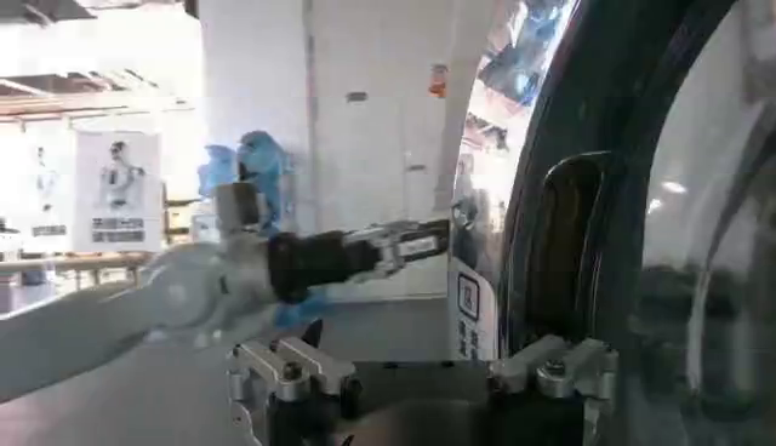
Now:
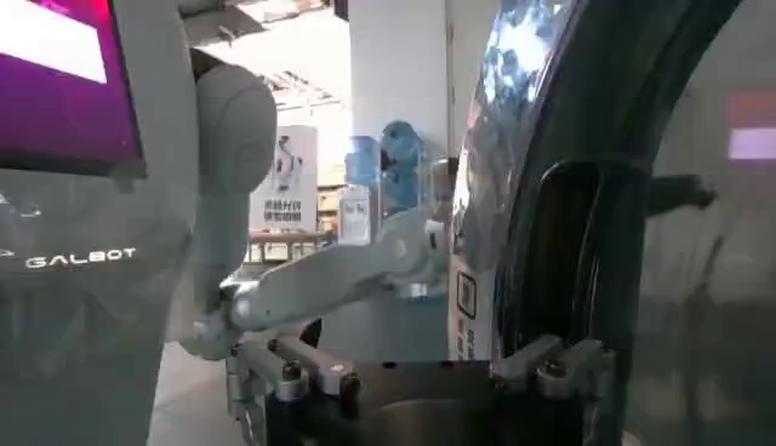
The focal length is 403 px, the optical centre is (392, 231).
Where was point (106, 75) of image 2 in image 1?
out of view
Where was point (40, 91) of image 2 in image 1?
out of view
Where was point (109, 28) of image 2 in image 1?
out of view
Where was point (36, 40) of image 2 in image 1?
out of view
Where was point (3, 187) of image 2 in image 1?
out of view
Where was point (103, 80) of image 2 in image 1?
out of view
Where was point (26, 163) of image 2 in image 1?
out of view
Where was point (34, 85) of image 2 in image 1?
out of view
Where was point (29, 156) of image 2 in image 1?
out of view
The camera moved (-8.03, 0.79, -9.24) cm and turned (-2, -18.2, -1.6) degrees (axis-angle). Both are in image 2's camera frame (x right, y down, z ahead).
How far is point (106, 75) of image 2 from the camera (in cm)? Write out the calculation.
Match in image 1: out of view, so can't triangulate
Depth ~ 19.3 cm
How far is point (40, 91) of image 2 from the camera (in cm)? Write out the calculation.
Match in image 1: out of view, so can't triangulate
Depth ~ 16.4 cm
